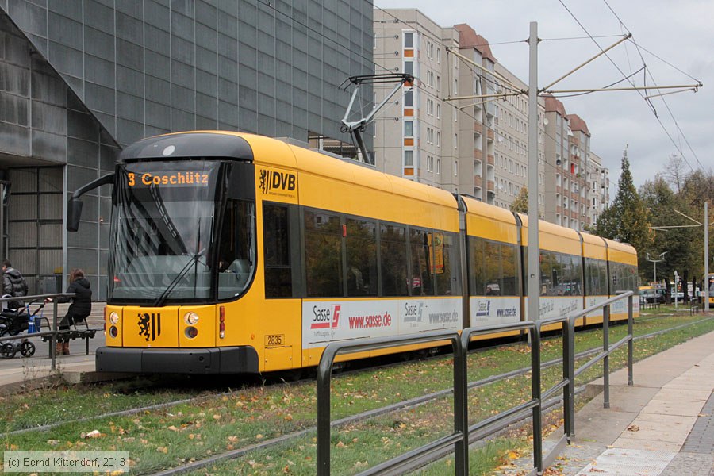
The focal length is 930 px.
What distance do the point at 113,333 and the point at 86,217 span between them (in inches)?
1022

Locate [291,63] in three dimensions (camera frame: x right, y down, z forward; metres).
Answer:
(-3.30, -8.78, 46.78)

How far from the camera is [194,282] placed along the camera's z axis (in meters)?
11.0

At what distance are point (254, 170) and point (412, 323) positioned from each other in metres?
5.38

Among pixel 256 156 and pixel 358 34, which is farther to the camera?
pixel 358 34

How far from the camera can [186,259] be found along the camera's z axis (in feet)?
36.4

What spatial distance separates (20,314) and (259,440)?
33.6ft

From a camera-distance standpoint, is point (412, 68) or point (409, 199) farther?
point (412, 68)

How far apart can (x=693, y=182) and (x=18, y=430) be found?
257ft

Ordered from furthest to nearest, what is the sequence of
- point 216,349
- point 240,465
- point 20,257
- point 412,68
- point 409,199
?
point 412,68 → point 20,257 → point 409,199 → point 216,349 → point 240,465

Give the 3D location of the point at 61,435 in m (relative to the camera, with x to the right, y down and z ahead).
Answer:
(-2.50, 1.67, 7.85)

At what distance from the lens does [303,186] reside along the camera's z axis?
41.2 ft

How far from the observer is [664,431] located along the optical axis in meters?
8.40

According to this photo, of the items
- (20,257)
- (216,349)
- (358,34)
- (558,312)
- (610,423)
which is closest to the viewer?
(610,423)

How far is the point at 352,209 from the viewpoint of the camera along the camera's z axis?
1394 cm

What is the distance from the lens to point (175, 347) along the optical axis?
36.1ft

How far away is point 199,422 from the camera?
8.70 meters

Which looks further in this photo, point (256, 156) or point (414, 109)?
point (414, 109)

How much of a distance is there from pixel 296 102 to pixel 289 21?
13.3 ft

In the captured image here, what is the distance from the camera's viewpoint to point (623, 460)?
7074 millimetres

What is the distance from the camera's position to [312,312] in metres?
12.5

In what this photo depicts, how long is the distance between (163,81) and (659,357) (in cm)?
2735

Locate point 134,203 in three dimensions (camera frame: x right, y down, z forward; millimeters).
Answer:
(-2765, -429, 11531)
